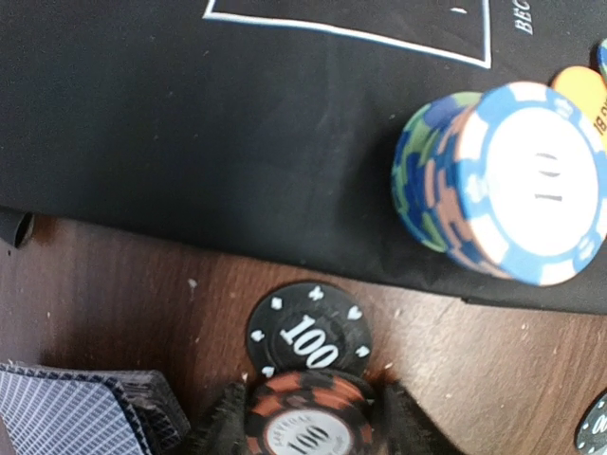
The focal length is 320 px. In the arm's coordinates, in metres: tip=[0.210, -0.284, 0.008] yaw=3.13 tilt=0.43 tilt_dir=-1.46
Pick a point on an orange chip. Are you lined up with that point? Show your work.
Orange chip: at (305, 431)
Going straight down, the gripper lands at: (315, 399)
Offset right in the image ≈ -0.002 m
Offset up in the image ≈ -0.003 m
Image right, in the arm's axes = (cos(yaw), sin(yaw)) = (cos(3.13), sin(3.13)) = (-1.000, 0.012)
Image up, in the arm's axes = (-sin(yaw), cos(yaw)) = (-0.012, -1.000)
Move = offset right × image right + offset up × image up = -0.002 × (-1.000, 0.012) + (-0.003) × (-0.012, -1.000) = (0.002, 0.003) m
Goal = tip + move = (0.210, -0.284) + (0.002, 0.003) = (0.212, -0.281) m
Length of the move = √(0.002² + 0.003²) = 0.004 m
Lined up (within 0.02 m)? 0.004 < 0.02, so yes
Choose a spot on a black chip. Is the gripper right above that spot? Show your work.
Black chip: at (308, 334)
Going straight down, the gripper lands at: (315, 399)
Offset right in the image ≈ -0.002 m
Offset up in the image ≈ 0.023 m
Image right, in the arm's axes = (cos(yaw), sin(yaw)) = (cos(3.13), sin(3.13)) = (-1.000, 0.012)
Image up, in the arm's axes = (-sin(yaw), cos(yaw)) = (-0.012, -1.000)
Move = offset right × image right + offset up × image up = -0.002 × (-1.000, 0.012) + 0.023 × (-0.012, -1.000) = (0.002, -0.023) m
Goal = tip + move = (0.210, -0.284) + (0.002, -0.023) = (0.212, -0.307) m
Length of the move = √(0.002² + (-0.023)²) = 0.023 m
Lined up (within 0.02 m)? 0.023 ≥ 0.02, so no
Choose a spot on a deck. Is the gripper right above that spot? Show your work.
Deck: at (81, 412)
Going straight down, the gripper lands at: (315, 399)
Offset right in the image ≈ -0.068 m
Offset up in the image ≈ 0.000 m
Image right, in the arm's axes = (cos(yaw), sin(yaw)) = (cos(3.13), sin(3.13)) = (-1.000, 0.012)
Image up, in the arm's axes = (-sin(yaw), cos(yaw)) = (-0.012, -1.000)
Move = offset right × image right + offset up × image up = -0.068 × (-1.000, 0.012) + 0.000 × (-0.012, -1.000) = (0.068, -0.001) m
Goal = tip + move = (0.210, -0.284) + (0.068, -0.001) = (0.278, -0.285) m
Length of the move = √(0.068² + (-0.001)²) = 0.068 m
Lined up (within 0.02 m)? 0.068 ≥ 0.02, so no
